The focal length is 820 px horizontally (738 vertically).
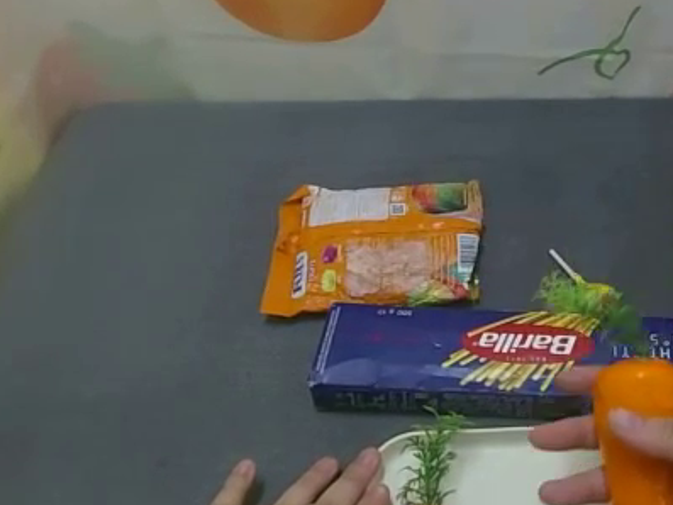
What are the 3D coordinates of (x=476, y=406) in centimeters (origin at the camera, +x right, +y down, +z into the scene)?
(8.8, 10.7, 51.5)

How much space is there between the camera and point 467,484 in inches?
19.53

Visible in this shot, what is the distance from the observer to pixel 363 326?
54.9 centimetres

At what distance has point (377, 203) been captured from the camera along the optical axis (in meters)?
0.634

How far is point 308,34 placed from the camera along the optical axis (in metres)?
0.711

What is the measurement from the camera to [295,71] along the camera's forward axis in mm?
760

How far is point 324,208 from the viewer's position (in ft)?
2.114

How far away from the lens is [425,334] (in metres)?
0.536

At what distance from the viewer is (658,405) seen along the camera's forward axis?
14.62 inches

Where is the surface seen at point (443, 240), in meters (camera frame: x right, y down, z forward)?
(0.077, -0.009, 0.592)

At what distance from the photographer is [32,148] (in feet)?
2.502
